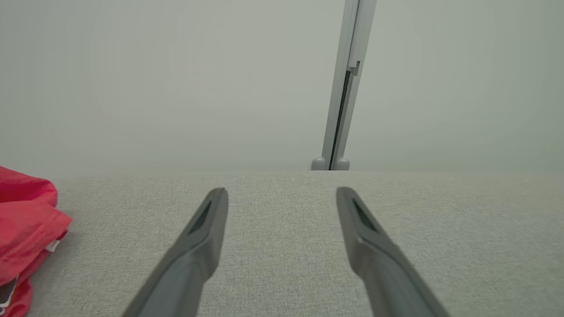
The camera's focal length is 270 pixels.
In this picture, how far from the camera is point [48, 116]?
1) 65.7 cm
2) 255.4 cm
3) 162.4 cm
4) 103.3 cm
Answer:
1
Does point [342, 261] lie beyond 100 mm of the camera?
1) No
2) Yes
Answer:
2
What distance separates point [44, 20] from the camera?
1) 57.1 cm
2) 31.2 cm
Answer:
1
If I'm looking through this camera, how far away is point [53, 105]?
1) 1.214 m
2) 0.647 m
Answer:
2
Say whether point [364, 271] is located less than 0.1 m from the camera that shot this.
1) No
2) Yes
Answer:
2
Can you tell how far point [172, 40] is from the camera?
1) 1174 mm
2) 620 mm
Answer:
2
